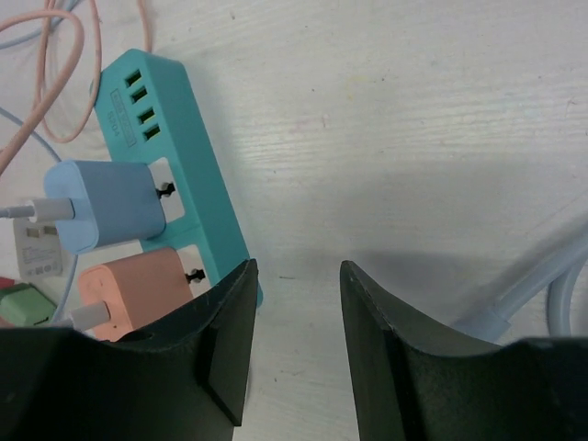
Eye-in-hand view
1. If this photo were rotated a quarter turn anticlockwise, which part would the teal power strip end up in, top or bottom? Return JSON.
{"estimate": "bottom"}
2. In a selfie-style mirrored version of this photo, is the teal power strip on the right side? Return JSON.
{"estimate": "yes"}
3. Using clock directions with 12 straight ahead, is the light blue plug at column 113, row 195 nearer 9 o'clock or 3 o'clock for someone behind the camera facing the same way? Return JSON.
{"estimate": "9 o'clock"}
